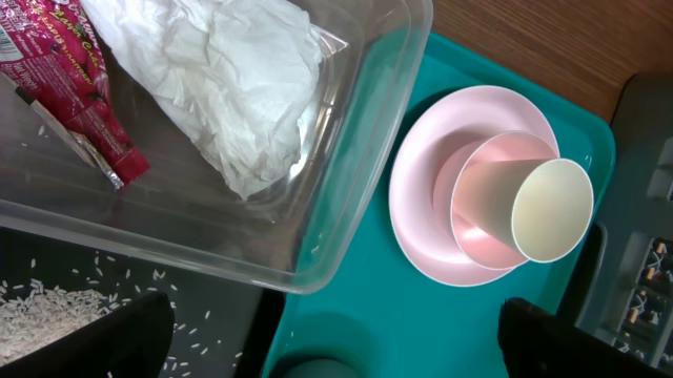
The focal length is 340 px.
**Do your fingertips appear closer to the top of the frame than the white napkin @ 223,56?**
Nope

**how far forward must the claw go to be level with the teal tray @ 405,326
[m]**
Roughly 0.17 metres

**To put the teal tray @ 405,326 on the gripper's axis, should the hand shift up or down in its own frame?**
Down

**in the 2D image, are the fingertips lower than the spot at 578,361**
Nope

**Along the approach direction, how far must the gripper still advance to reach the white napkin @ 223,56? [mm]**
Roughly 166 millimetres

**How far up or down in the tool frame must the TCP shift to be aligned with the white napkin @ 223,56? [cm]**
5 centimetres up

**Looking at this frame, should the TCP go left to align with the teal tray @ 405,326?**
Nope

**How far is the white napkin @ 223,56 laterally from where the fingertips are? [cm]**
7 centimetres to the left

